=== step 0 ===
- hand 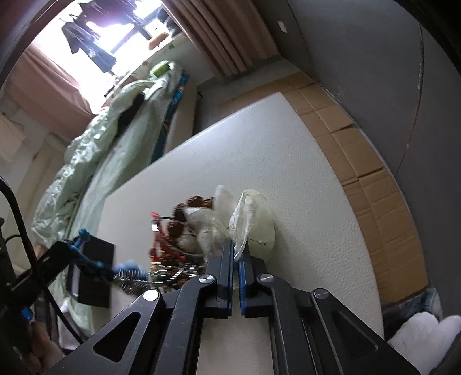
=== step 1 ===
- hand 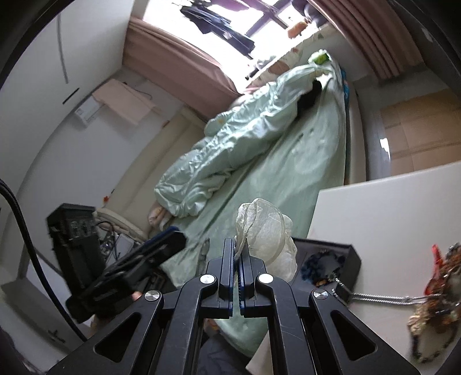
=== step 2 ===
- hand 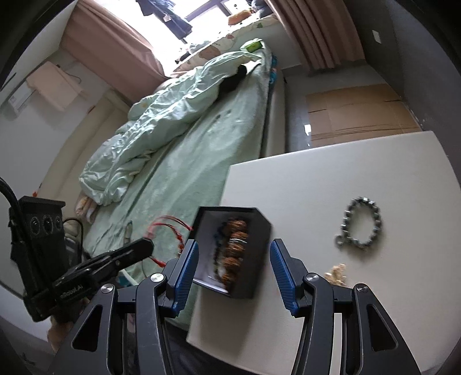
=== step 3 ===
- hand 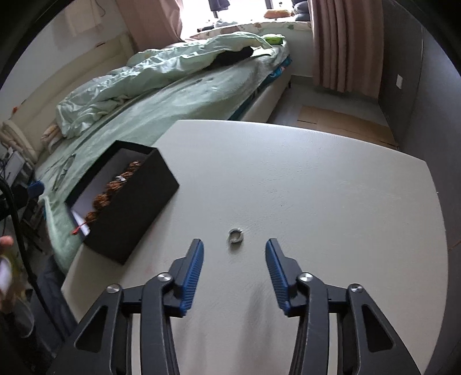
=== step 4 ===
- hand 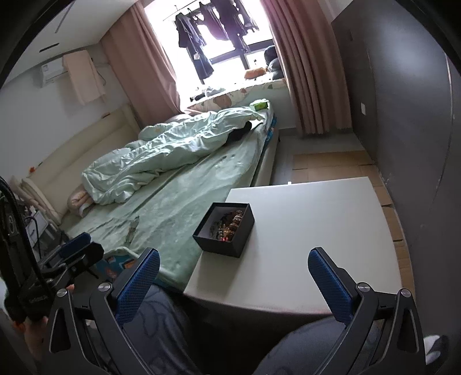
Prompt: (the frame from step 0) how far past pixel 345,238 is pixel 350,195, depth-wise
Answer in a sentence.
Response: It's 39.5 centimetres farther away.

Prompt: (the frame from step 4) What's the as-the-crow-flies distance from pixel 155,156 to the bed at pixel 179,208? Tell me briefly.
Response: Around 50.3 centimetres.

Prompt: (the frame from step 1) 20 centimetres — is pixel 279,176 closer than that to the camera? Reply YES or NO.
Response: NO.

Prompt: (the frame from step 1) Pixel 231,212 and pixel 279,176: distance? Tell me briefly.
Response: Roughly 20.2 centimetres.

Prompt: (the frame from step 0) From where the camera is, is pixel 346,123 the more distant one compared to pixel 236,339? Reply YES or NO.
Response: YES.

